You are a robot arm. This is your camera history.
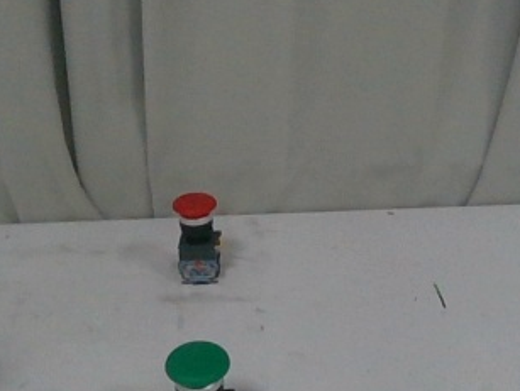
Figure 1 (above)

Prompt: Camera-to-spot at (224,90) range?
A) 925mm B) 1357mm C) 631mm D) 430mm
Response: C

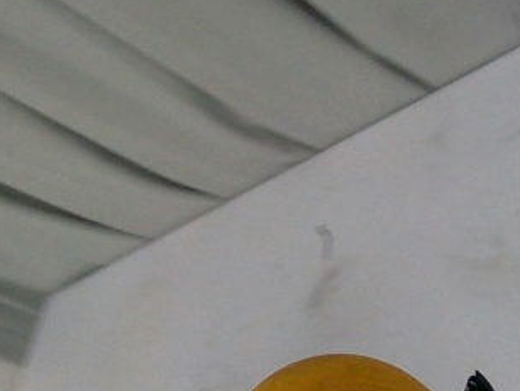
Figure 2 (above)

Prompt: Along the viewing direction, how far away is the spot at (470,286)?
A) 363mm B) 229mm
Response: A

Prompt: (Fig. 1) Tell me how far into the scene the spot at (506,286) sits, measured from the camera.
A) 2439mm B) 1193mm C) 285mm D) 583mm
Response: D

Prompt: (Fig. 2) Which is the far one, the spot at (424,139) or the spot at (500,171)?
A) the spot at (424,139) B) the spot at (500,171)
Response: A

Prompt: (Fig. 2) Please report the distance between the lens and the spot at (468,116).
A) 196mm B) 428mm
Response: B

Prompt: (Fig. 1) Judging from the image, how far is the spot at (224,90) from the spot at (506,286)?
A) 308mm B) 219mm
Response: A

